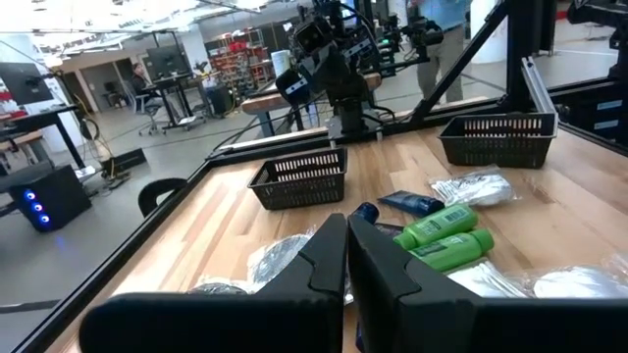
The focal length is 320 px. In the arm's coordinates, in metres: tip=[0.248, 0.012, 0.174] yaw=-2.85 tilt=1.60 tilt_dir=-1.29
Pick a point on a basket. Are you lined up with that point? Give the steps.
Basket: pixel (297, 180)
Where the gripper would land if lowered straight down: below the picture
Gap right in the picture ~ -0.059 m
Gap up in the picture ~ 0.353 m
Picture right, in the arm's axes = (cos(yaw), sin(yaw)) = (cos(-2.85), sin(-2.85)) = (-0.958, -0.287)
Picture up, in the arm's axes = (-sin(yaw), cos(yaw)) = (0.287, -0.958)
Move = gap right * picture right + gap up * picture up = -0.059 * (-0.958, -0.287) + 0.353 * (0.287, -0.958) = (0.158, -0.321) m
Target = tip + move = (0.248, 0.012) + (0.158, -0.321) = (0.406, -0.309) m
Distance to move = sqrt(0.158**2 + (-0.321)**2) = 0.358 m
Lined up (within 0.02 m)? 0.358 >= 0.02, so no
